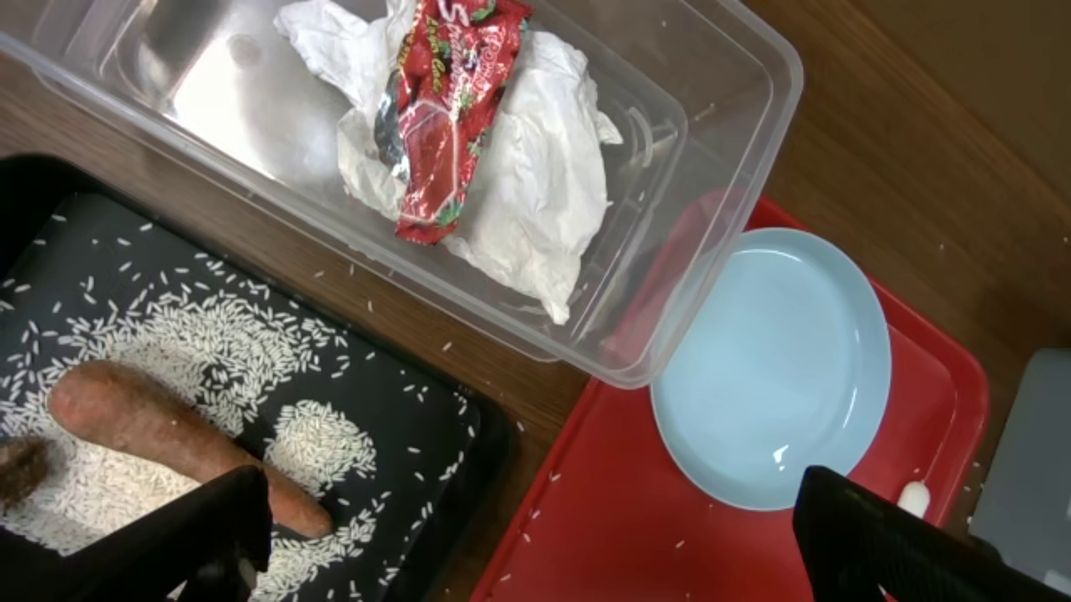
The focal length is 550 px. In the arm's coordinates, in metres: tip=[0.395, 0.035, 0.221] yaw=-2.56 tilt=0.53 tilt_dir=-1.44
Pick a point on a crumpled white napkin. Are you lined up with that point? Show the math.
Crumpled white napkin: at (536, 184)
Spot straight below the gripper: (436, 364)
Gap right in the picture ≈ 0.050 m
Gap up in the picture ≈ 0.102 m
Picture right, in the arm's axes = (cos(yaw), sin(yaw)) = (cos(-2.56), sin(-2.56)) = (-0.836, -0.549)
Picture up, in the arm's axes = (-sin(yaw), cos(yaw)) = (0.549, -0.836)
Move = gap right × picture right + gap up × picture up = 0.050 × (-0.836, -0.549) + 0.102 × (0.549, -0.836) = (0.014, -0.113) m
New position = tip + move = (0.395, 0.035) + (0.014, -0.113) = (0.409, -0.078) m
Distance to move = √(0.014² + (-0.113)²) = 0.114 m
Lined up (within 0.02 m)? 0.114 ≥ 0.02, so no
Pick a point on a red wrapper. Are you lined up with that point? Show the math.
Red wrapper: at (444, 101)
Spot straight below the gripper: (436, 364)
Gap right in the picture ≈ -0.001 m
Gap up in the picture ≈ 0.138 m
Picture right, in the arm's axes = (cos(yaw), sin(yaw)) = (cos(-2.56), sin(-2.56)) = (-0.836, -0.549)
Picture up, in the arm's axes = (-sin(yaw), cos(yaw)) = (0.549, -0.836)
Move = gap right × picture right + gap up × picture up = -0.001 × (-0.836, -0.549) + 0.138 × (0.549, -0.836) = (0.077, -0.115) m
New position = tip + move = (0.395, 0.035) + (0.077, -0.115) = (0.472, -0.080) m
Distance to move = √(0.077² + (-0.115)²) = 0.138 m
Lined up (within 0.02 m)? 0.138 ≥ 0.02, so no
